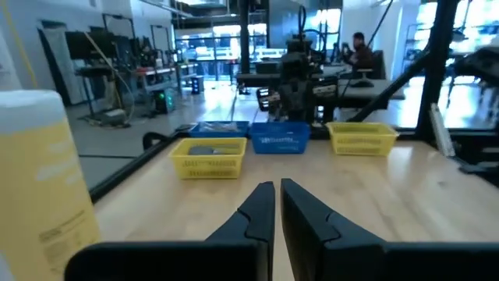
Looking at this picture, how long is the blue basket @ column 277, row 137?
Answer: approximately 14.2 cm
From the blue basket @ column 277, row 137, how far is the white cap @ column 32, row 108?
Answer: approximately 48.4 cm
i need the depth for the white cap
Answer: approximately 22.8 cm
